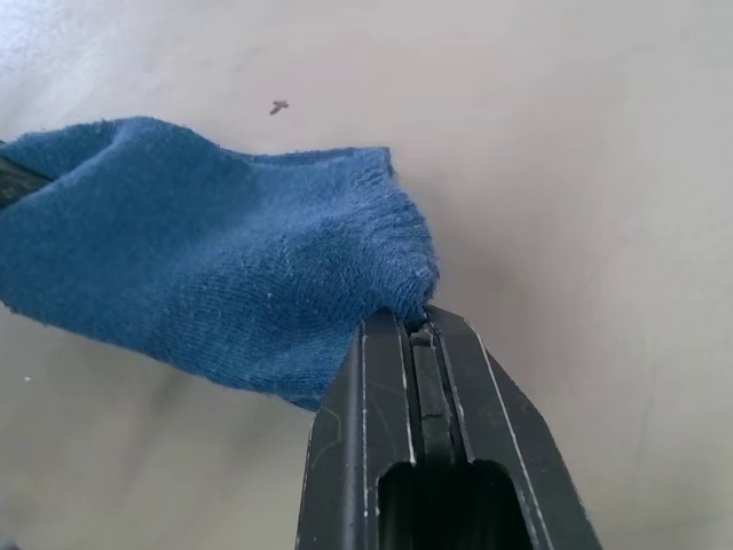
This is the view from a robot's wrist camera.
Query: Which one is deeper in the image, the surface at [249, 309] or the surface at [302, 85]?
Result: the surface at [302, 85]
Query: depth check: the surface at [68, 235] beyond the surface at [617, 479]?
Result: yes
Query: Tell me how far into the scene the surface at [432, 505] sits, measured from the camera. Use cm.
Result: 6.1 cm
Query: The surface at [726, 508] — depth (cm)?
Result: 10.5 cm
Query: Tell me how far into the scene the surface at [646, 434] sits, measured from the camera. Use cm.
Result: 11.4 cm
